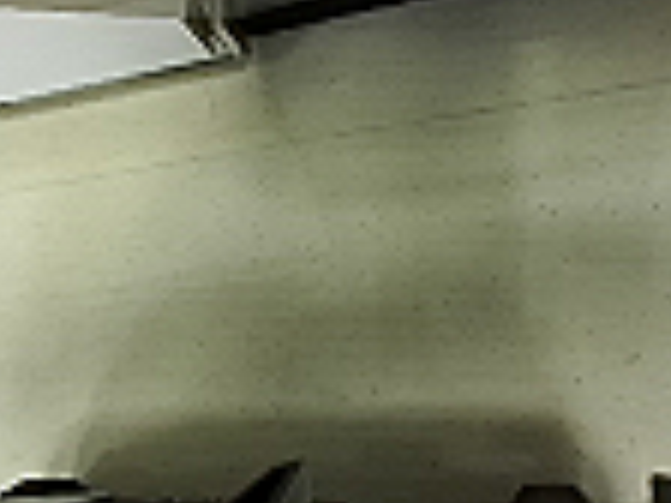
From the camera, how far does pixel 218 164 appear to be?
840mm

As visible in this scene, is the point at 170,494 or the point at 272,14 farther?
the point at 272,14

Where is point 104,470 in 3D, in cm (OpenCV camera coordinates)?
(-30.5, 29.4, 76.8)

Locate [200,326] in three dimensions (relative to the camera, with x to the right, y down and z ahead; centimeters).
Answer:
(-18.4, 10.4, 78.1)

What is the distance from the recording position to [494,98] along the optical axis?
2.345 feet

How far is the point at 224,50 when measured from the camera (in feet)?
2.666

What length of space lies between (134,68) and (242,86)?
150 millimetres

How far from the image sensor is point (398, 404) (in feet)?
2.144

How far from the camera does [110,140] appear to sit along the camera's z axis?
0.925 metres

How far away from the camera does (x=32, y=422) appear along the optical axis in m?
0.833

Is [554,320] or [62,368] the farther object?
[62,368]

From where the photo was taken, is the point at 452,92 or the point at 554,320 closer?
the point at 554,320

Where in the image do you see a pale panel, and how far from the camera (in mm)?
(32,62), 806 mm

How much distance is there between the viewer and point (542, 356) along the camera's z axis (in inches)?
24.06

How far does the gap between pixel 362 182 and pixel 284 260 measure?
15.2cm

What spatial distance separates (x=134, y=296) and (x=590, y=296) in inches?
24.81

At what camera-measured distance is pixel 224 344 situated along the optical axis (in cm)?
76.0

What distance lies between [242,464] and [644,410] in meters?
0.484
